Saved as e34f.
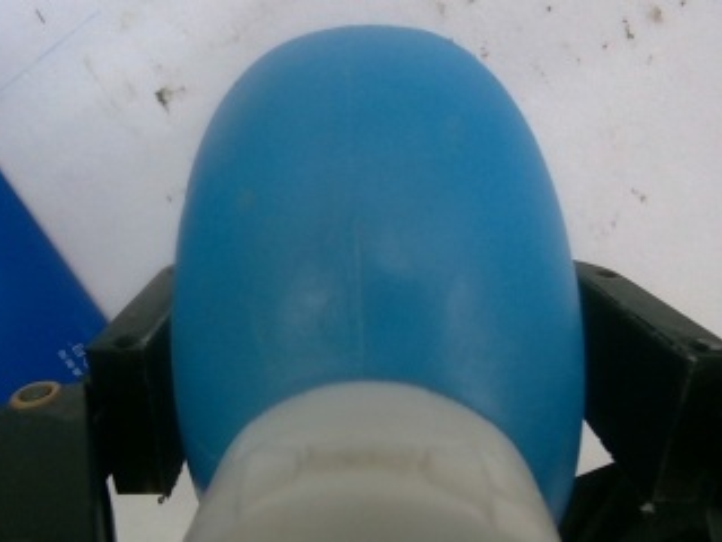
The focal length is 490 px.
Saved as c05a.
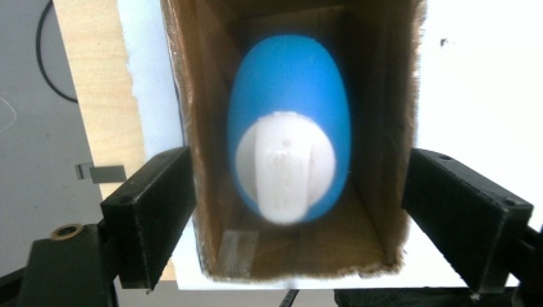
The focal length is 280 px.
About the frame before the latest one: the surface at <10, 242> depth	0.198m.
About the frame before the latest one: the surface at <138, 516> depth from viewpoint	0.271m.
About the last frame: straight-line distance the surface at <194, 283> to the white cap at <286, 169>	0.333m.
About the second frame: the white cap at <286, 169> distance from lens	0.097m.
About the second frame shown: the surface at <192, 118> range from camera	0.124m.
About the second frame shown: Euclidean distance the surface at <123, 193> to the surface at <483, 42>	0.307m.
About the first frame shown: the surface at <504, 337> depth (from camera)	0.068m.
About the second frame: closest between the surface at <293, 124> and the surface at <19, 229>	The surface at <293, 124>.
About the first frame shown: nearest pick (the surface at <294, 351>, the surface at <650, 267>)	The surface at <294, 351>.
